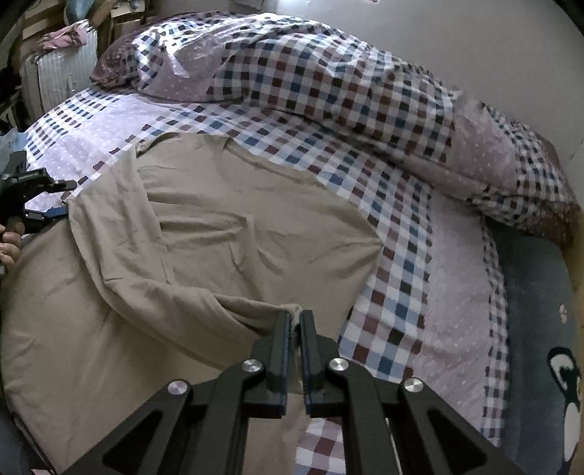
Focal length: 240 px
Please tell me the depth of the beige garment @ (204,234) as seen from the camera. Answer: About 32.3 cm.
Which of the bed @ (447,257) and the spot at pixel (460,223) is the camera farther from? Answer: The spot at pixel (460,223).
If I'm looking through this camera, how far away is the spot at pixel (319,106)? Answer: About 54.3 cm.
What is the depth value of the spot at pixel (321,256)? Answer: About 35.3 cm.
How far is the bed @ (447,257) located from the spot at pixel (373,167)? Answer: About 27.7 cm.
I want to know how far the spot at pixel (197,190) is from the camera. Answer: About 37.0 cm.
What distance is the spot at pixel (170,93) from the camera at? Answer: About 53.6 cm.
